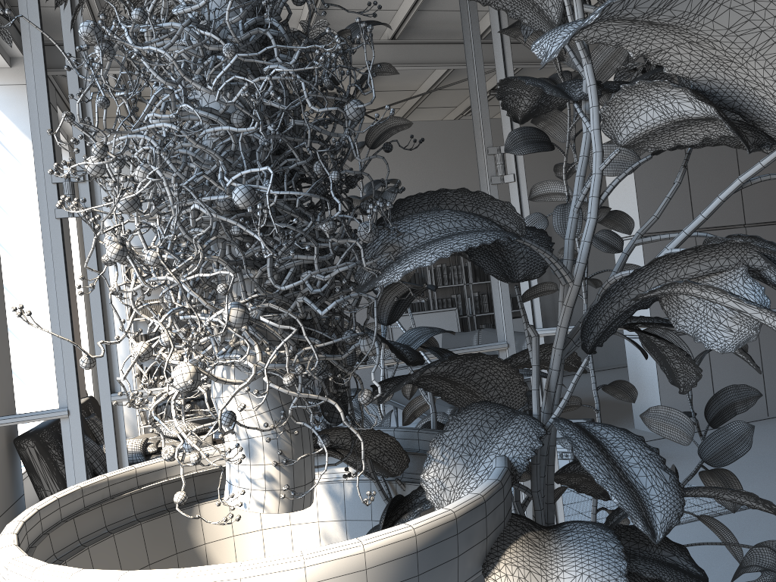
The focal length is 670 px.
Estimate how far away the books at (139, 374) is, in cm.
798.4
